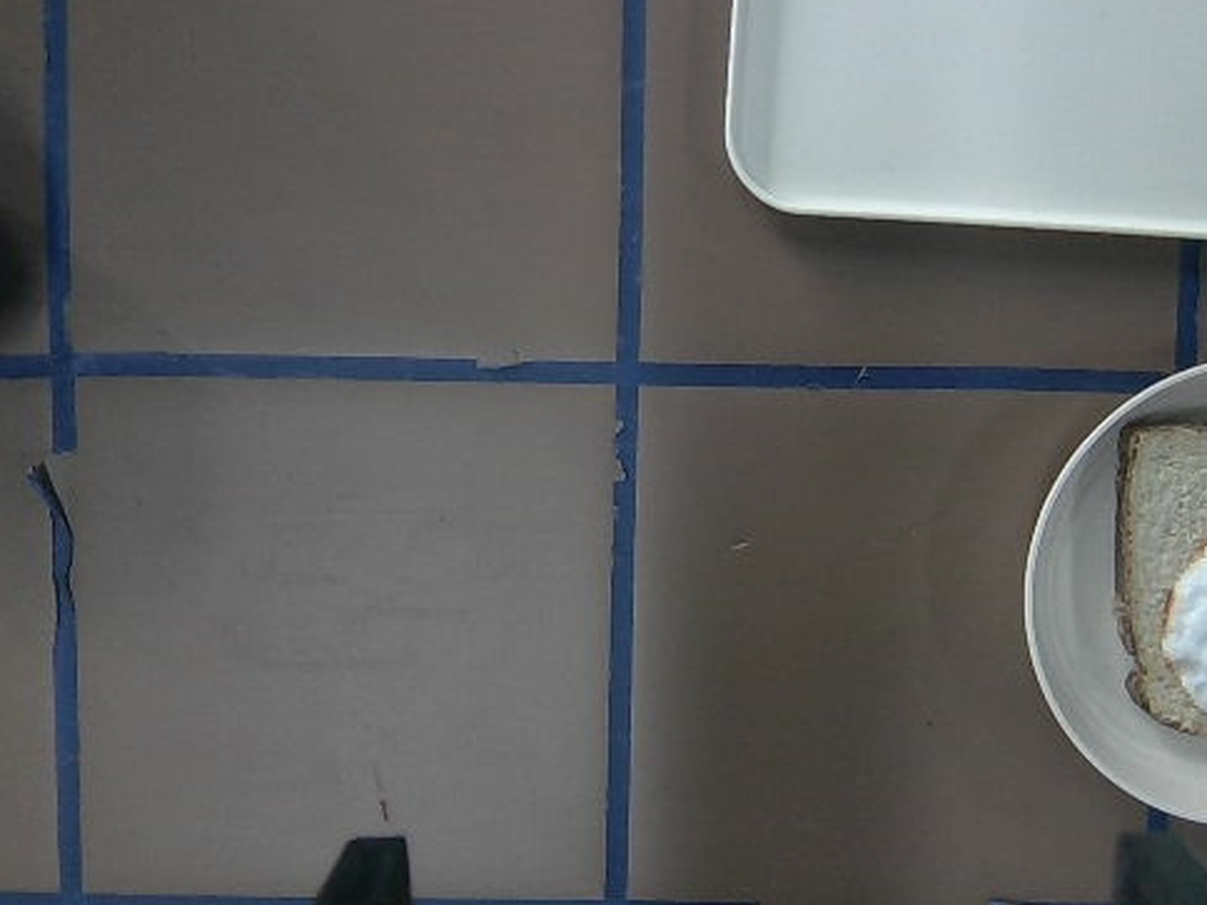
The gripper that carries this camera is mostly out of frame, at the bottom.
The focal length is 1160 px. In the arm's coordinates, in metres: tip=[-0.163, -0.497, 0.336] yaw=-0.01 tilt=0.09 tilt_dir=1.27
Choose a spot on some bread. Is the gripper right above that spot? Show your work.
Bread: at (1195, 477)
Spot straight below the gripper: (680, 559)
Error right in the image ~ 0.214 m
Error up in the image ~ 0.032 m
Image right, in the arm's axes = (cos(yaw), sin(yaw)) = (cos(-0.01), sin(-0.01)) = (1.000, -0.010)
Image up, in the arm's axes = (-sin(yaw), cos(yaw)) = (0.010, 1.000)
Move = error right * image right + error up * image up = 0.214 * (1.000, -0.010) + 0.032 * (0.010, 1.000) = (0.214, 0.030) m
Target = tip + move = (-0.163, -0.497) + (0.214, 0.030) = (0.051, -0.467) m
Distance to move = sqrt(0.214**2 + 0.030**2) = 0.216 m
Lined up (within 0.02 m)? 0.216 >= 0.02, so no
